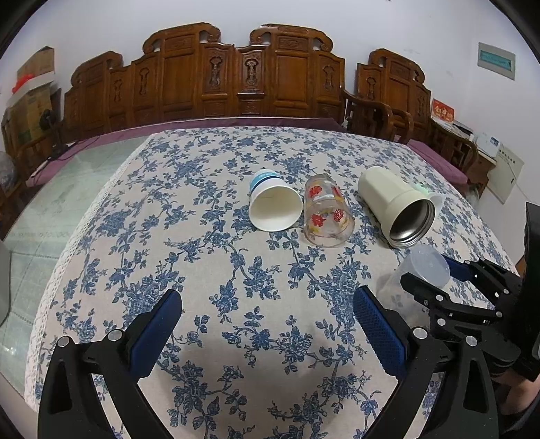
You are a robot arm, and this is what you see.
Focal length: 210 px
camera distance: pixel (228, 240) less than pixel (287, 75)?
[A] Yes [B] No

[A]

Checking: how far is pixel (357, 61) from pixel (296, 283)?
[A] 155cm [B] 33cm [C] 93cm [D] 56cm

[A]

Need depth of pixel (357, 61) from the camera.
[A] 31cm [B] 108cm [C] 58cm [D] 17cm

[B]

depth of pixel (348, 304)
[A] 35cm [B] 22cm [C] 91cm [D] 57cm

[B]

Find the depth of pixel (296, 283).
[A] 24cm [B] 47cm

[A]

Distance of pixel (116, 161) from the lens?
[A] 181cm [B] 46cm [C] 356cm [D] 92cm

[B]

